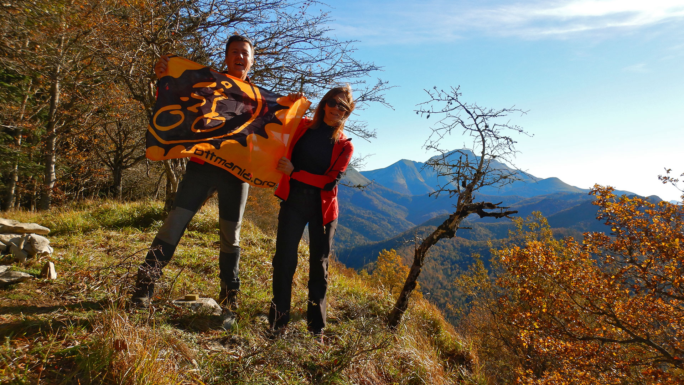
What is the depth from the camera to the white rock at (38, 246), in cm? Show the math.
Opposite edges: (23, 248), (52, 248)
True size parallel to the image plane ≈ 33.9 cm
Size in the image = 52 - 23 = 29 px
Focal length ≈ 310 px
Distance = focal length · true size / size in the image = 310 · 33.9 / 29 = 362.4 cm
